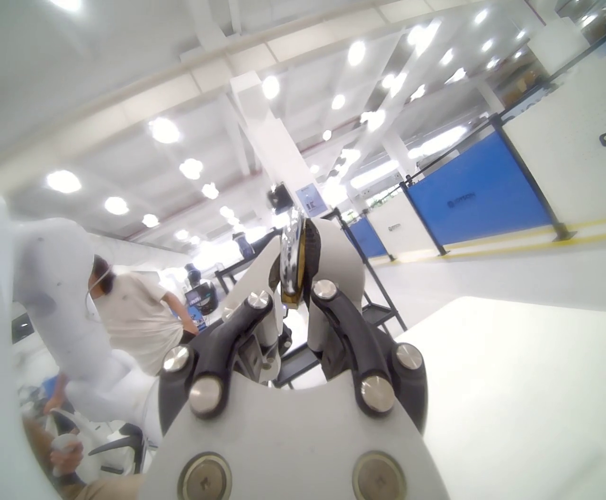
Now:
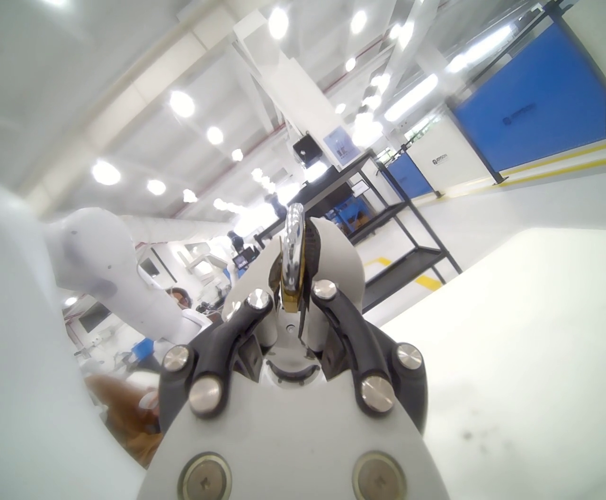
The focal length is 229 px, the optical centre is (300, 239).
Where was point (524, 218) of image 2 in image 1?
[463, 288]
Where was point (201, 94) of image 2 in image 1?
[187, 128]
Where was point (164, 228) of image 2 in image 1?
[112, 250]
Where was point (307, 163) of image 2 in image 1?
[278, 210]
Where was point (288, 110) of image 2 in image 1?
[267, 160]
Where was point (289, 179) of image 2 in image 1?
[257, 222]
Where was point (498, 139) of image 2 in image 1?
[443, 218]
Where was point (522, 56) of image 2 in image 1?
[468, 153]
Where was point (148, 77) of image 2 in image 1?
[137, 102]
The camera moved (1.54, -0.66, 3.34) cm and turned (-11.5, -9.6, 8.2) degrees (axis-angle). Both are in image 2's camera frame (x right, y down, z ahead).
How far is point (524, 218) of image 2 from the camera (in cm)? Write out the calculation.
Match in image 1: (463, 288)
Lens distortion: too large to triangulate
Estimated depth ~ 170.8 cm
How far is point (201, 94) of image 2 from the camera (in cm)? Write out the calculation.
Match in image 1: (187, 128)
Lens distortion: small
Corrected for the turn = (187, 128) rotated by (11.5, 9.6, -8.2) degrees = (203, 92)
Shift in x = 203 - 201 = 2 px, too small to triangulate
Estimated depth ~ 351.2 cm
